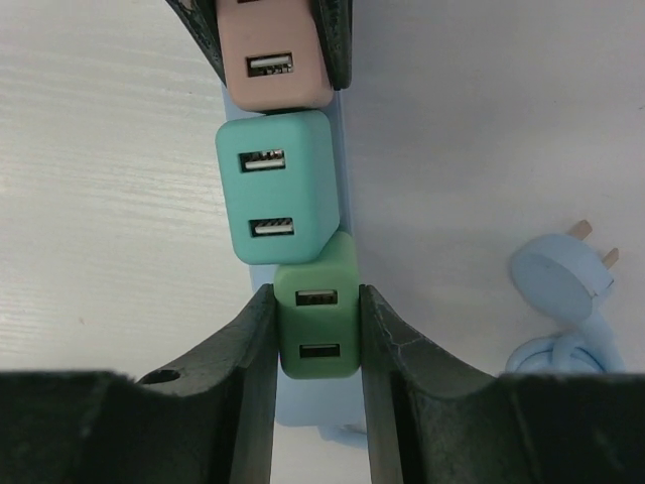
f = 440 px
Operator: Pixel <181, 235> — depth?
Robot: 20.5cm
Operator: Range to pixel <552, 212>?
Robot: 19.3cm
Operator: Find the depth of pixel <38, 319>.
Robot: 22.1cm
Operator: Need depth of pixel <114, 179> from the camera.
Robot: 20.0cm
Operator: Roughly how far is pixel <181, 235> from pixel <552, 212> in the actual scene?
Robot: 17.0cm
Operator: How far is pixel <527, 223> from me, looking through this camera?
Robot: 19.5cm
